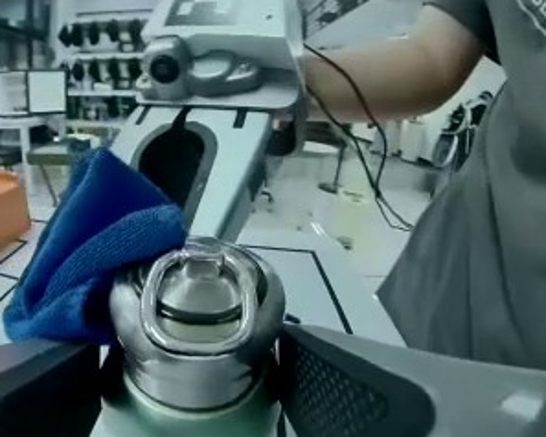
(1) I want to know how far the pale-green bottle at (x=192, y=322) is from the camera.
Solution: Roughly 6.6 cm.
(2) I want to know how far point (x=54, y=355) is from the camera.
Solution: Roughly 5.5 cm.
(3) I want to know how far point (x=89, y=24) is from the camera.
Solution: Roughly 211.4 cm.
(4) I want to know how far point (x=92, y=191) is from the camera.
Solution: Roughly 7.6 cm.
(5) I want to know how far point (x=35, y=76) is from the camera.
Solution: Roughly 173.7 cm.
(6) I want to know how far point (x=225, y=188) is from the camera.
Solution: Roughly 12.7 cm.
